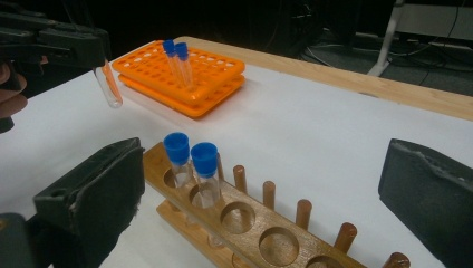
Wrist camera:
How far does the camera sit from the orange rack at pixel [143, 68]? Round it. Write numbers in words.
seventeen inches
